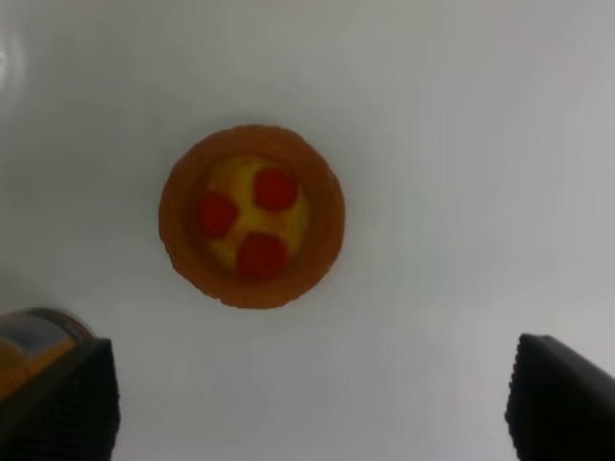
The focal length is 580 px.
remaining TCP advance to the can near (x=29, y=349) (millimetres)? 89 mm
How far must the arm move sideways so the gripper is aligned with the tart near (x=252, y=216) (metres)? left by 0.025 m
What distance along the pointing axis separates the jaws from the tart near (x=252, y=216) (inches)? 4.4 in
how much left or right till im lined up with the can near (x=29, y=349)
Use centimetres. left by 10.9 cm
